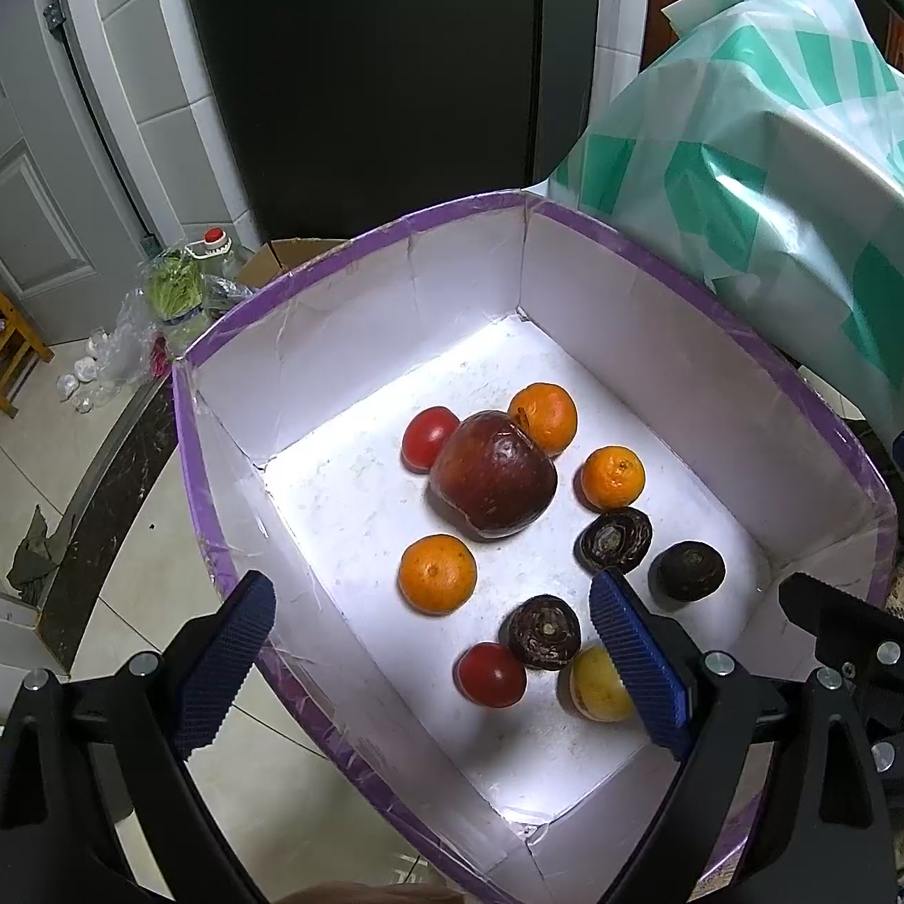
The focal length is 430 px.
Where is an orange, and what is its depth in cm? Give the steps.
Position in the image: (438, 573)
Endpoints: (402, 598), (470, 552)
Size in pixels = √((470 - 402)² + (598 - 552)²) = 82 px
Actual size ≈ 3.9 cm
Distance from the camera = focal length · actual size / size in pixels = 430 · 3.9 / 82 = 20.5 cm
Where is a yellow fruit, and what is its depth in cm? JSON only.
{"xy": [596, 685], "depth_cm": 16.3}
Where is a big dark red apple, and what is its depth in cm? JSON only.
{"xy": [493, 474], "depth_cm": 19.1}
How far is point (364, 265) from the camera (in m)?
0.209
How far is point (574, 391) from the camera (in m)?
0.270
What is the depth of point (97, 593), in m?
0.643
